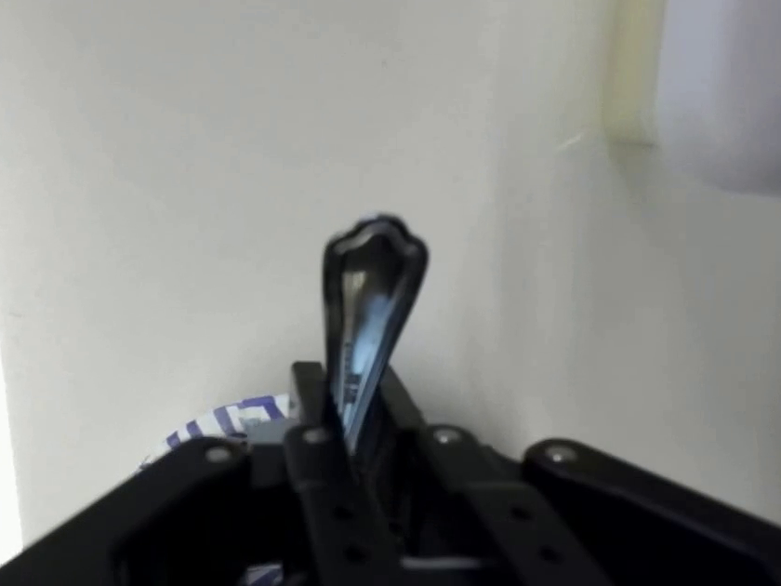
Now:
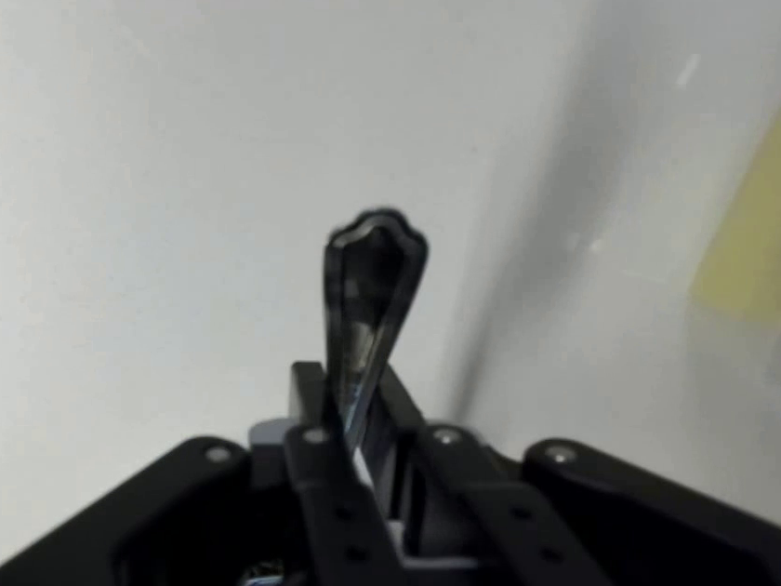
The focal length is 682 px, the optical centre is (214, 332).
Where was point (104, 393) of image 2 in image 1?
[127, 364]
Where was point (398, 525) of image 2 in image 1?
moved
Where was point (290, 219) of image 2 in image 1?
[253, 161]
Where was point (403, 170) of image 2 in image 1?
[337, 93]
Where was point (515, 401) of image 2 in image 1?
[497, 273]
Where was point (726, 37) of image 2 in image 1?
out of view
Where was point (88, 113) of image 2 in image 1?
[67, 116]
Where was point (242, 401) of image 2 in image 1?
[250, 339]
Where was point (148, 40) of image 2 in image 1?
[104, 45]
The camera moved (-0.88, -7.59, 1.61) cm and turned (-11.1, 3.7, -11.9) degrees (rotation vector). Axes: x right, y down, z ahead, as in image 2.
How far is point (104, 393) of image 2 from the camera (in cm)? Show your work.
In image 1: (127, 364)
Lens distortion: small
With the camera's turn undone = (127, 364) rotated by (11.1, -3.7, 11.9) degrees = (90, 208)
Shift in y = 208 − 393 = -185 px
Pixels from centre = 208 − 332 = -124 px
Depth = (focal length × move down − pixels from centre × move ahead) ÷ shift = (682 × (-7.59) − (-124) × 1.61) ÷ (-185) = (-5176.38 − (-199.64)) ÷ (-185) = -4976.74 ÷ (-185) = 26.9 cm
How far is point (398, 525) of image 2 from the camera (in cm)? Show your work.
In image 1: it moved, so can't triangulate
Estimated depth ≈ 13.6 cm
